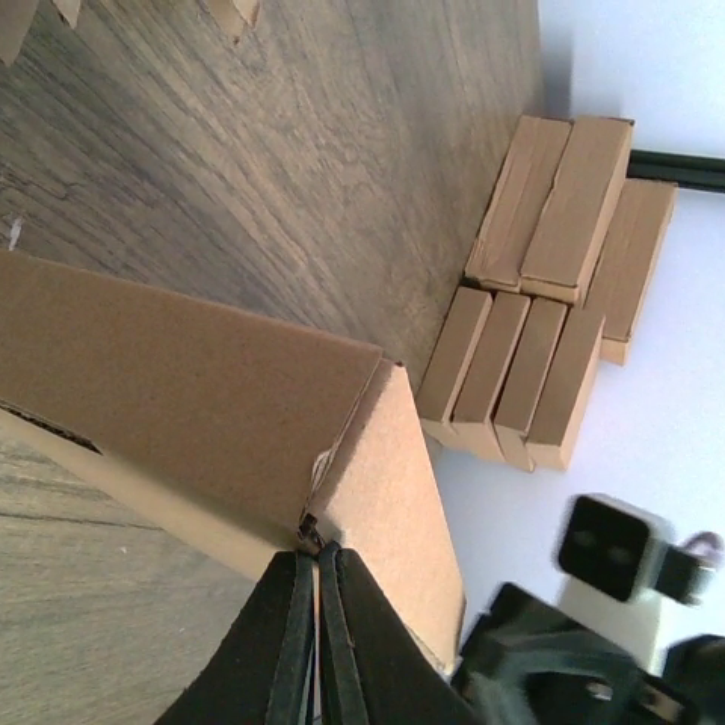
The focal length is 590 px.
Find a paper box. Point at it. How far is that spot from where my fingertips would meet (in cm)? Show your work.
Where the fingertips would meet: pixel (314, 583), depth ≈ 9.5 cm
Paper box: pixel (645, 204), depth ≈ 62.6 cm
Forward = object depth - fingertip depth = 62.6 - 9.5 = 53.1 cm
Right of the fingertips ≈ 35.7 cm
Down from the fingertips ≈ -20.9 cm
Distance = sqrt(forward^2 + right^2 + down^2) = sqrt(53.1^2 + 35.7^2 + (-20.9)^2) = 67.3 cm
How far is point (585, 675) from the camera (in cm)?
24.7
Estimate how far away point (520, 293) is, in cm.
57.1
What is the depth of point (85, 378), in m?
0.103
